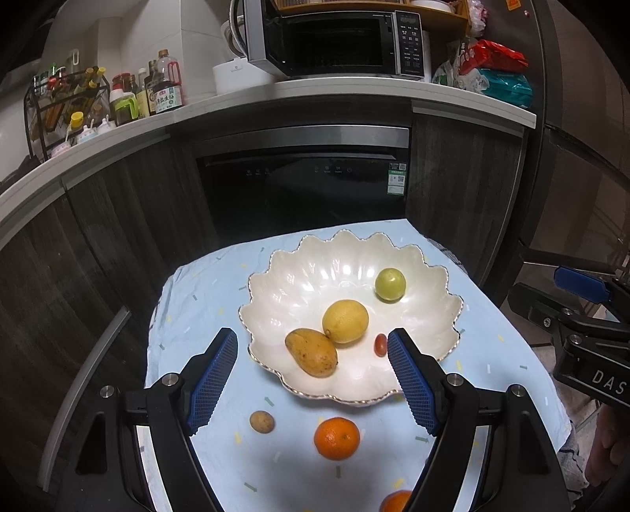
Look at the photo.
What depth does the camera see the spot at (211, 288) at? -> 409 millimeters
In terms of depth, which comes first from the camera: the spot at (284, 440) or the spot at (456, 158)? -> The spot at (284, 440)
Is it the orange @ (337, 438) or the spot at (463, 127) that's farther from the camera? -> The spot at (463, 127)
Which is closer to where the photo was taken from, the spot at (149, 443) or the spot at (154, 324)? -> The spot at (149, 443)
Say which is nearer to the lens: the blue cloth @ (205, 292) or the spot at (505, 224). -> The blue cloth @ (205, 292)
Could you estimate how far the scalloped white bowl @ (299, 276) is from the camera? -> 377 millimeters
